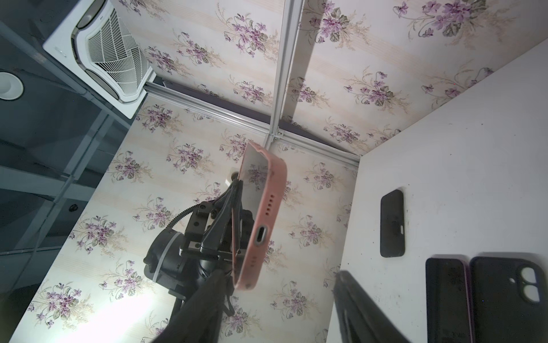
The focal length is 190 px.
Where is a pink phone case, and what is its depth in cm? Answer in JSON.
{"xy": [244, 281], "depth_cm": 10.2}
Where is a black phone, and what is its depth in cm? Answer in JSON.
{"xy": [392, 232], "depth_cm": 46.0}
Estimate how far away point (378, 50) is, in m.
0.431
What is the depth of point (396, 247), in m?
0.435
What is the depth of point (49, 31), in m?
1.361
